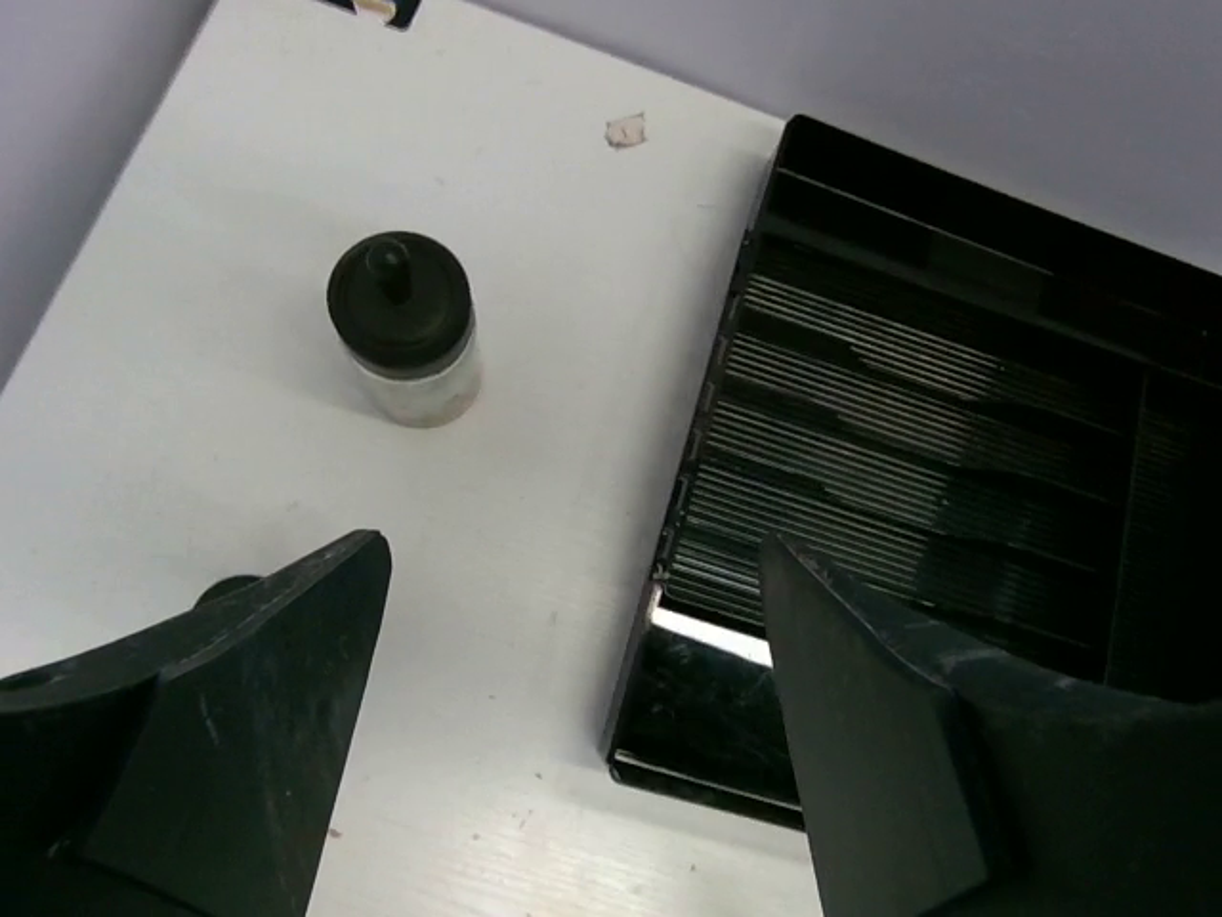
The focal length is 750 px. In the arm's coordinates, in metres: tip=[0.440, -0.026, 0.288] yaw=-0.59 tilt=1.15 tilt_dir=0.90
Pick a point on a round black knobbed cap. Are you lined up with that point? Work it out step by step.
Round black knobbed cap: at (396, 291)
Spot straight below the gripper: (506, 622)
Offset right in the picture ≈ -0.055 m
Offset up in the picture ≈ 0.128 m
Picture right, in the arm's axes = (cos(yaw), sin(yaw)) = (cos(-0.59), sin(-0.59)) = (0.831, -0.556)
Picture up, in the arm's axes = (-sin(yaw), cos(yaw)) = (0.556, 0.831)
Move = offset right * picture right + offset up * picture up = -0.055 * (0.831, -0.556) + 0.128 * (0.556, 0.831) = (0.025, 0.137) m
New position = tip + move = (0.440, -0.026) + (0.025, 0.137) = (0.465, 0.111) m
Length of the move = sqrt(0.025^2 + 0.137^2) = 0.139 m
Lined up (within 0.02 m)? 0.139 >= 0.02, so no
